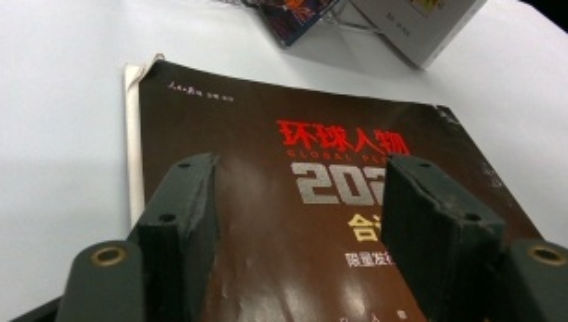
**Question:** How much depth separates the spot at 78,230 from the spot at 134,32 in inches? Reply in plain English.
**Answer:** The spot at 134,32 is 3.2 inches farther back.

**Question:** What's the distance to the cover at 311,211 from the camera position in inches? Reply in plain English.
**Answer:** I'd say 6.7 inches.

**Question:** Which of the spot at 400,302 or the spot at 428,254 is the shorter distance from the camera? Reply in plain English.
**Answer:** The spot at 428,254, it seems.

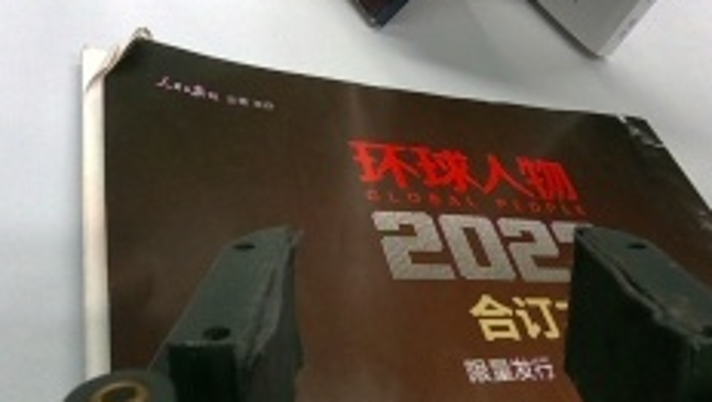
**Question:** How much depth separates the spot at 121,142 from the spot at 204,47 in inches? Reply in plain English.
**Answer:** The spot at 204,47 is 1.9 inches farther back.

**Question:** What's the distance to the dark magazine at 421,231 from the camera position in inches? Reply in plain English.
**Answer:** I'd say 7.1 inches.

**Question:** Which of the spot at 366,112 or the spot at 115,90 is the shorter distance from the camera? Reply in plain English.
**Answer:** The spot at 115,90, it seems.

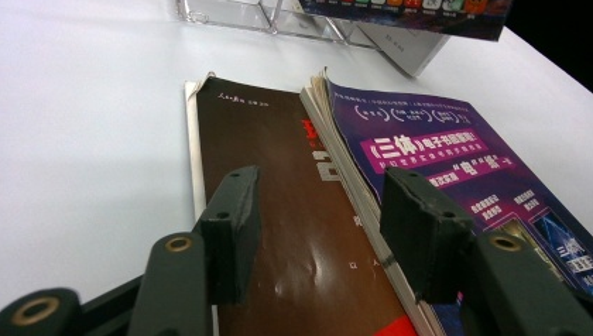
**Question:** How much depth separates the spot at 261,273 from the brown cover at 280,182 in inches? Reply in plain English.
**Answer:** The brown cover at 280,182 is 1.4 inches farther back.

**Question:** What's the distance to the spot at 65,55 from the camera position in inches? Reply in plain English.
**Answer:** I'd say 7.0 inches.

**Question:** Which of the spot at 16,36 or the spot at 181,278 is the shorter distance from the camera? Reply in plain English.
**Answer:** The spot at 181,278, it seems.

